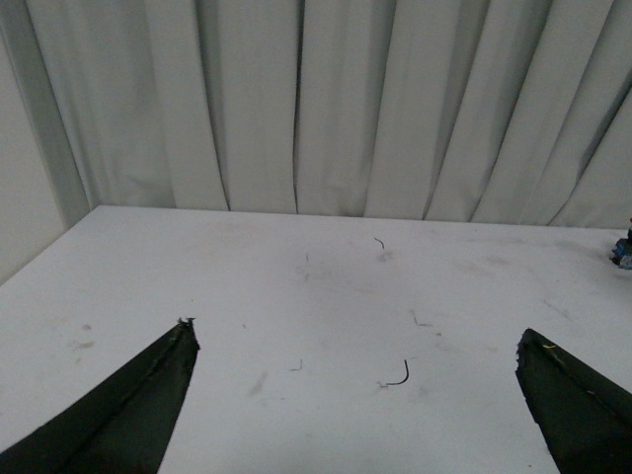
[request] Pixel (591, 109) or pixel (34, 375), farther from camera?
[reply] Pixel (591, 109).
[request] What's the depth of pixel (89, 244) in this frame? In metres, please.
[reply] 0.609 m.
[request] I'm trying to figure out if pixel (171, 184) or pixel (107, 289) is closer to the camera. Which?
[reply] Pixel (107, 289).
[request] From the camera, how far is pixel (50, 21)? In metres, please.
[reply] 0.525 m.
